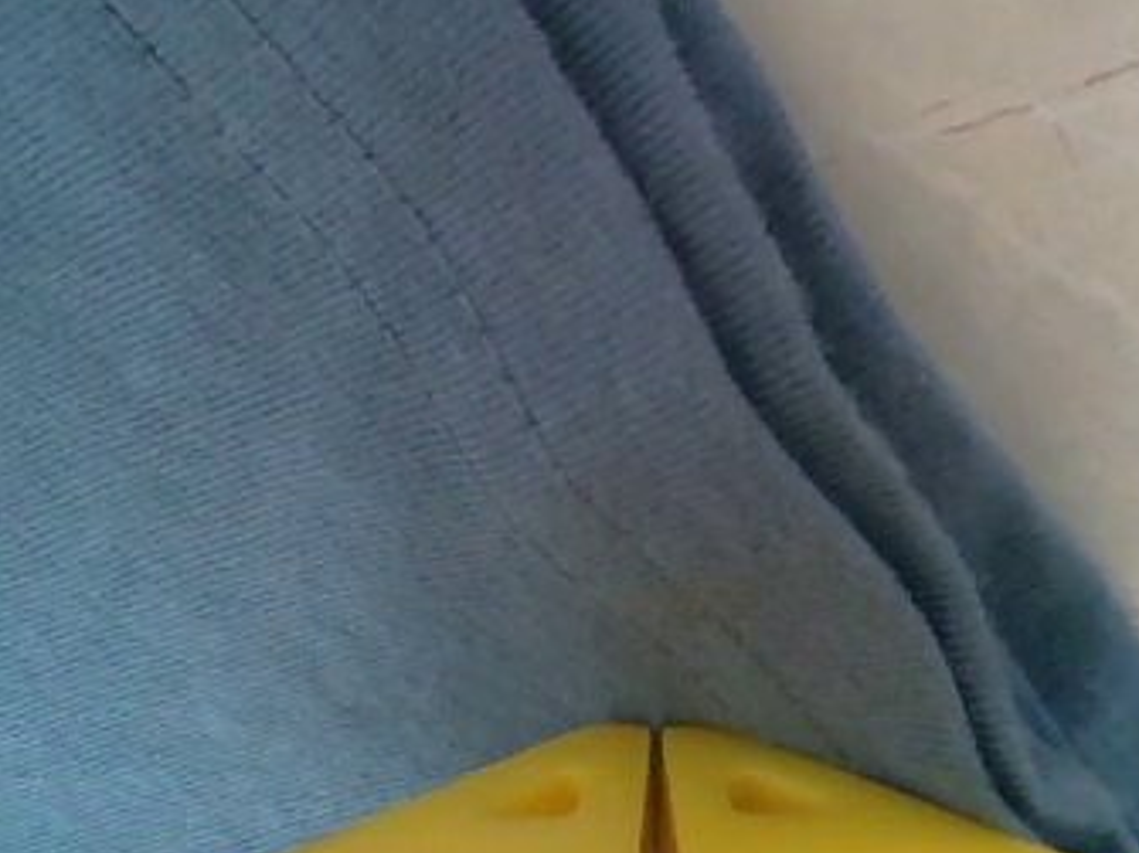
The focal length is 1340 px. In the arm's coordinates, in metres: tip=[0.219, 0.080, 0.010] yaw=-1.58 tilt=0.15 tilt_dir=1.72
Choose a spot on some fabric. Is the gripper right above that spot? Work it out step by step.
Fabric: pixel (229, 334)
Spot straight below the gripper: (658, 773)
Offset right in the picture ≈ -0.023 m
Offset up in the picture ≈ 0.038 m
Picture right, in the arm's axes = (cos(yaw), sin(yaw)) = (cos(-1.58), sin(-1.58)) = (-0.009, -1.000)
Picture up, in the arm's axes = (-sin(yaw), cos(yaw)) = (1.000, -0.009)
Move = offset right × picture right + offset up × picture up = -0.023 × (-0.009, -1.000) + 0.038 × (1.000, -0.009) = (0.038, 0.023) m
Goal = tip + move = (0.219, 0.080) + (0.038, 0.023) = (0.257, 0.103) m
Distance to move = √(0.038² + 0.023²) = 0.044 m
Lined up (within 0.02 m)? 0.044 ≥ 0.02, so no
